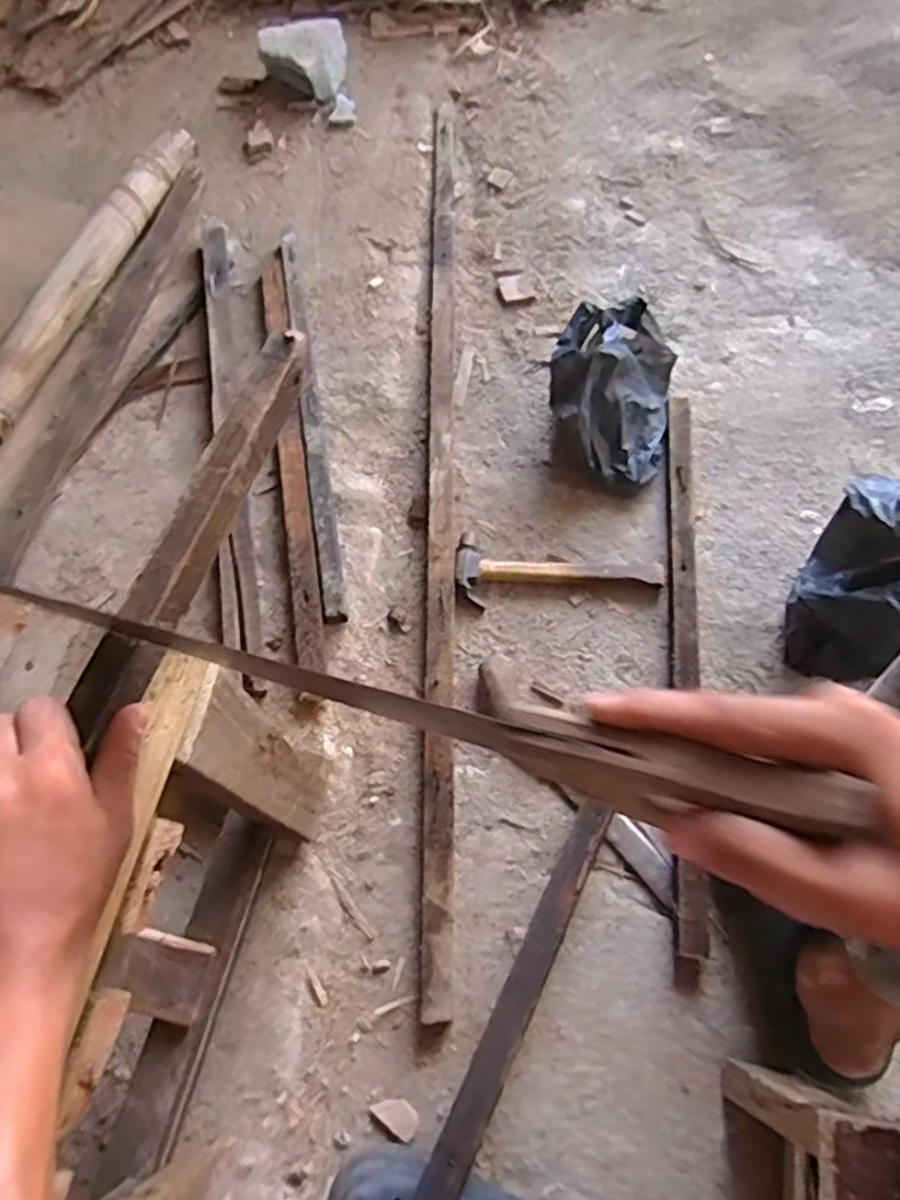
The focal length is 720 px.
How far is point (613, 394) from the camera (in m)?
0.856
